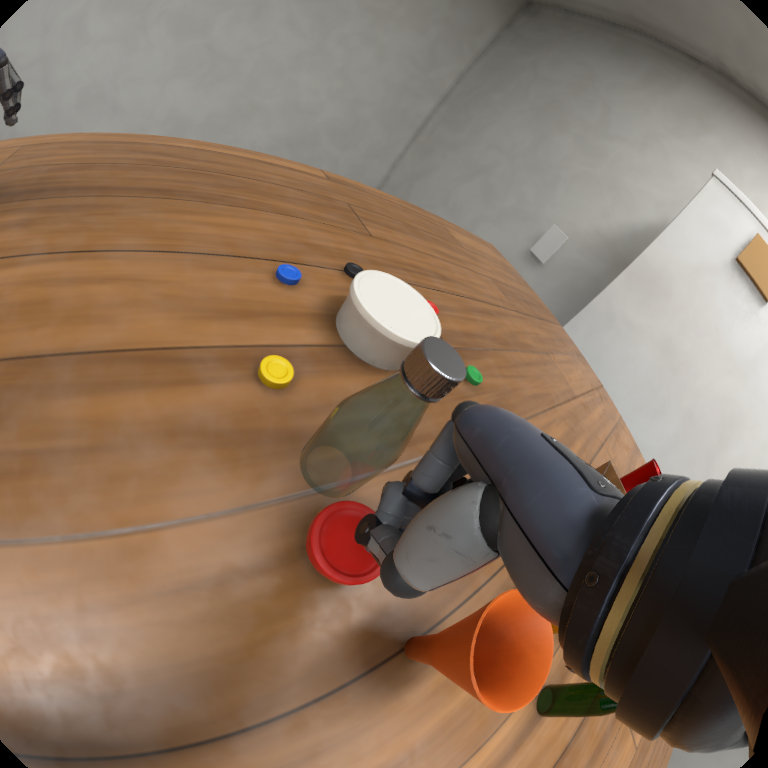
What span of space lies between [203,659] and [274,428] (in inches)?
6.91

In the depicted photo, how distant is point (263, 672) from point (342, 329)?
31.3 cm

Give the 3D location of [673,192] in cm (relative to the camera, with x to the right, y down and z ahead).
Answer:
(190.1, -125.7, 116.2)

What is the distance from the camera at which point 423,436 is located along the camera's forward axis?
1.042ft

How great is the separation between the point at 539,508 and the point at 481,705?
0.260 m

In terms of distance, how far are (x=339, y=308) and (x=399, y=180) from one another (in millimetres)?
3445

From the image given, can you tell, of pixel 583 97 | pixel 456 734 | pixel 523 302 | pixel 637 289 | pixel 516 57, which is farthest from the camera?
pixel 516 57

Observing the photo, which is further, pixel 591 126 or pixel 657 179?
pixel 591 126

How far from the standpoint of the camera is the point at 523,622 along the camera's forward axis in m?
0.145

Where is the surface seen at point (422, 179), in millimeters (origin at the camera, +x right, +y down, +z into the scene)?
(399, -2118, 2783)

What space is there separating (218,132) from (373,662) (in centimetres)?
336.7

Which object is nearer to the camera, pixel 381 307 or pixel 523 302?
pixel 381 307

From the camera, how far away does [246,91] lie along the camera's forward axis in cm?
169.8

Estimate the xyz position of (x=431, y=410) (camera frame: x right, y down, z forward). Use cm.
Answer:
(5.3, 3.0, 34.9)

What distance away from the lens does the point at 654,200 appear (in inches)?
50.67

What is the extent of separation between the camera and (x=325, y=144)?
2524 millimetres

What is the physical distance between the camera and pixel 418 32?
1.620 metres

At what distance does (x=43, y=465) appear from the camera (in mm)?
111

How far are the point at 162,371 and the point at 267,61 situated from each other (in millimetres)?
3111

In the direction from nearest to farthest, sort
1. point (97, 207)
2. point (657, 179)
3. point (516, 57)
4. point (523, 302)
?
point (97, 207), point (523, 302), point (657, 179), point (516, 57)

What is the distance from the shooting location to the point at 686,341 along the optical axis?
0.956 m

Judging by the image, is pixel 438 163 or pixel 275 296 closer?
pixel 275 296

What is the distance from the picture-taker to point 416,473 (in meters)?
0.147
